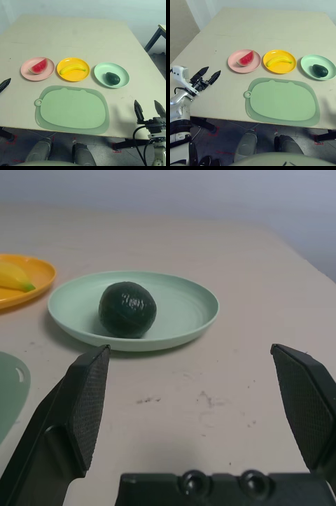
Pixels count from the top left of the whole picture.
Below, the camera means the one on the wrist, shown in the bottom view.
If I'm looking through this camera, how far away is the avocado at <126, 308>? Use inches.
The depth is 9.6 in.
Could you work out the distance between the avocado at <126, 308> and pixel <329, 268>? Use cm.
104.4 cm
